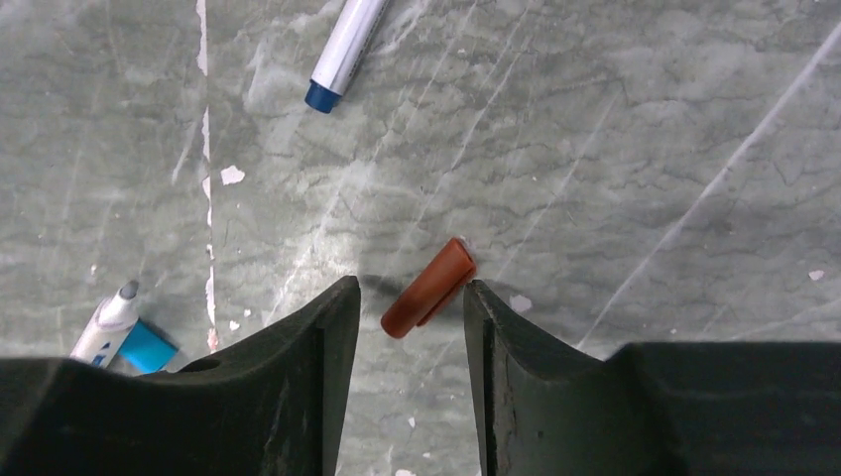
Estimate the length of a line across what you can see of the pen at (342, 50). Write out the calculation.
Actual size ≈ 1.0 cm
Endpoints: (327, 43), (360, 59)
Size in the image = sqrt((360 - 327)^2 + (59 - 43)^2) = 37 px
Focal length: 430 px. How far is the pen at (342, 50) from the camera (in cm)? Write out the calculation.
Distance = focal length * actual size / size in the image = 430 * 1.0 / 37 = 11.6 cm
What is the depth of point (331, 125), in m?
0.142
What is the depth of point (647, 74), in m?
0.129
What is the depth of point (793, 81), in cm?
12.6
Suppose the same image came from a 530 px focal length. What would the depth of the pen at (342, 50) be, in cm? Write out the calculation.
Distance = focal length * actual size / size in the image = 530 * 1.0 / 37 = 14.3 cm
